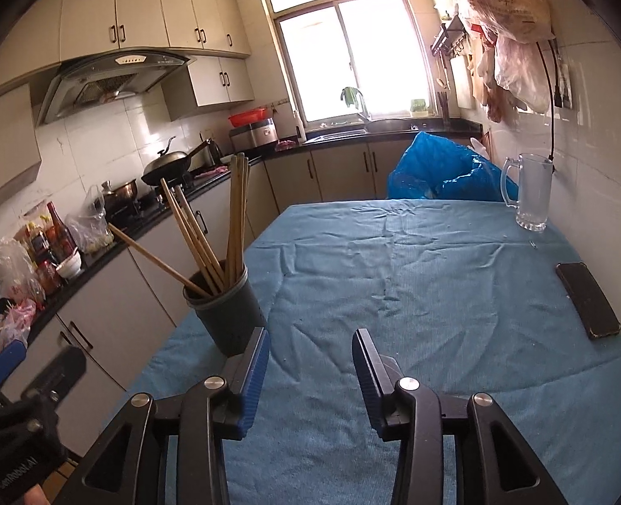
- Order the cup at 227,314 and the rumpled blue tablecloth at 418,281 by distance to the camera: which is closest?
- the cup
- Estimate the true distance between pixel 483,118 and pixel 112,403. Use centimeters. Roughly is fine.
- 217 centimeters
- dist pixel 210,422 to pixel 276,62 in centimeters? Roughly is fine.
- 235 centimeters
- Find the distance between the rumpled blue tablecloth at 418,281 and the cup at 227,314. Use centimeters. Roughly is fine.
- 26 centimeters
- Okay, pixel 210,422 versus pixel 483,118: which one's closer to the camera?
- pixel 210,422
- Say the depth of pixel 276,62. Use centimeters. Roughly is fine.
- 170 centimeters
- Given pixel 112,403 and pixel 302,137, return the one closer to the camera.
- pixel 112,403
- I need to know: is pixel 232,437 nearer the camera than pixel 457,89 is? Write 1 for yes and 0 for no.
- 1
